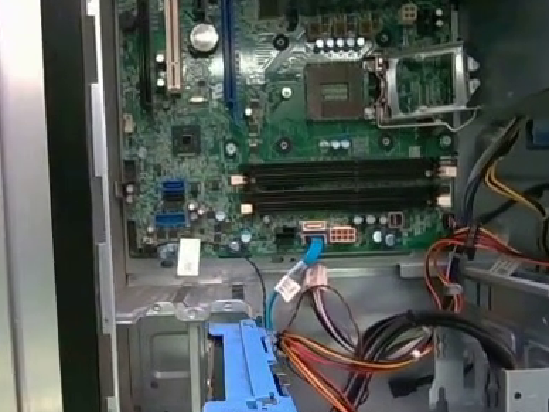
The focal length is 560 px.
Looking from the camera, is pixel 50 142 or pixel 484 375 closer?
pixel 50 142

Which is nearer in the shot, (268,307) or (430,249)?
(268,307)

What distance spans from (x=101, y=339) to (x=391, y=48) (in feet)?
0.97

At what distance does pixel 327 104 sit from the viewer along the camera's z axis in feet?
1.39

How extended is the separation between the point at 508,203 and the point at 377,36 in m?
0.16

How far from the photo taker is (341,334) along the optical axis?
1.314 ft

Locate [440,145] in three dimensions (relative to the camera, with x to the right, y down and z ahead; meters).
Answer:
(0.121, -0.044, 0.429)

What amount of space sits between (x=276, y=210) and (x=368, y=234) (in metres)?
0.07

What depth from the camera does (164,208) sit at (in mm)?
414

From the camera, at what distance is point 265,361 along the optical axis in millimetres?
191

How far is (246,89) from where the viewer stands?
42.0cm

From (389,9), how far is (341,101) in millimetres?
75

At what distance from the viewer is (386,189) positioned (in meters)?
0.42

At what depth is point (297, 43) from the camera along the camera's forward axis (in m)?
0.42

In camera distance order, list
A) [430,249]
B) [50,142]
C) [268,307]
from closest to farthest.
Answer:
[50,142] → [268,307] → [430,249]

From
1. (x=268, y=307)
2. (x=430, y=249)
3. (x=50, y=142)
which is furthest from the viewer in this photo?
(x=430, y=249)

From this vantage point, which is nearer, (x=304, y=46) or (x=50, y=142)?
(x=50, y=142)

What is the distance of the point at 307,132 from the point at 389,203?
3.13 inches

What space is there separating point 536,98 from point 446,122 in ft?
0.26

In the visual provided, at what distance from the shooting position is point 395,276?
0.44 metres

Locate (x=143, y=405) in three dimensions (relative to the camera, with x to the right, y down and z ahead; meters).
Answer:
(-0.103, 0.158, 0.425)

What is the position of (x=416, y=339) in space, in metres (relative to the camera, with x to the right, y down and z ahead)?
(0.102, 0.097, 0.411)

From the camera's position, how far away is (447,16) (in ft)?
1.41
